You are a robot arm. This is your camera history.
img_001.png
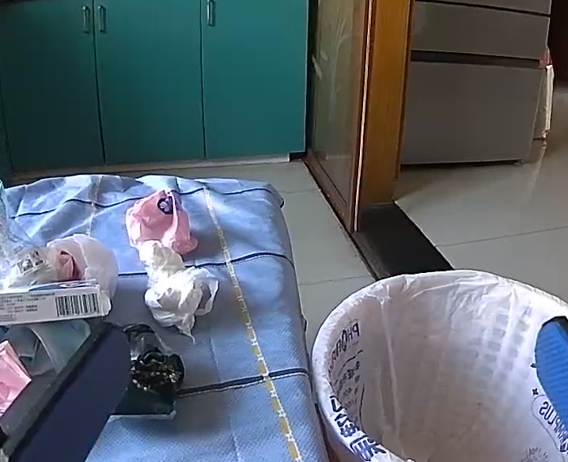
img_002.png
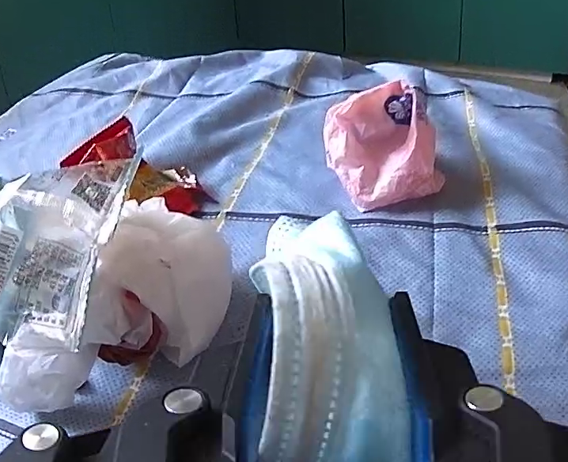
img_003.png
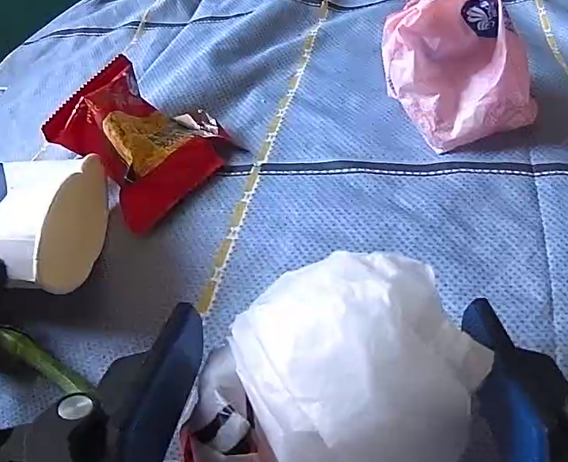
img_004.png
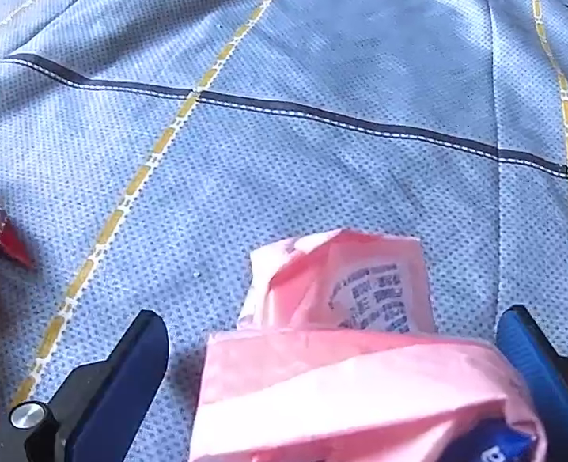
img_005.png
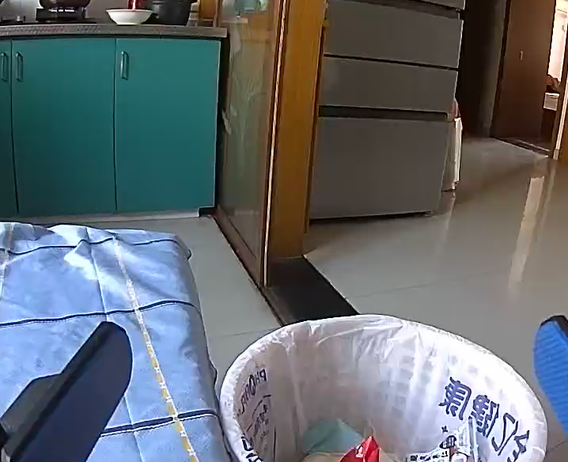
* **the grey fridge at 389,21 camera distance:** 184.1 cm.
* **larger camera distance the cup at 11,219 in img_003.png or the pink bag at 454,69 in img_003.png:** The pink bag.
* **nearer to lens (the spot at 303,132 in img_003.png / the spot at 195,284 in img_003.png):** The spot at 195,284 in img_003.png.
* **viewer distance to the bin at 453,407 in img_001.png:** 52.5 cm.
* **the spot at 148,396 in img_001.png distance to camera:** 29.4 cm.
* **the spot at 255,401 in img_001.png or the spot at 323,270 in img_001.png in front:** The spot at 255,401 in img_001.png.
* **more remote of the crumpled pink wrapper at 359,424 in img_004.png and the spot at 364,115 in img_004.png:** The spot at 364,115 in img_004.png.
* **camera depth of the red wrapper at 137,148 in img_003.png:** 21.2 cm.
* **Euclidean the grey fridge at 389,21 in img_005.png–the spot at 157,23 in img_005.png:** 96.3 cm.
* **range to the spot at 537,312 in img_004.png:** 13.6 cm.
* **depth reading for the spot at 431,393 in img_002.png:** 8.1 cm.
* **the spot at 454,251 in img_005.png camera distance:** 195.4 cm.
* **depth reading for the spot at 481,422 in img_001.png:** 50.8 cm.
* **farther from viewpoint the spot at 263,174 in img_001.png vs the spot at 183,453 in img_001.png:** The spot at 263,174 in img_001.png.
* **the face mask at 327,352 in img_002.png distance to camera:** 9.4 cm.
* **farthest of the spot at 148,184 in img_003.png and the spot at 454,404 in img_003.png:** The spot at 148,184 in img_003.png.
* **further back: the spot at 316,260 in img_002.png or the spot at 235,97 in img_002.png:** The spot at 235,97 in img_002.png.
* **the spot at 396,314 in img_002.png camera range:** 10.3 cm.
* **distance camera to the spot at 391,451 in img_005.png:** 53.1 cm.
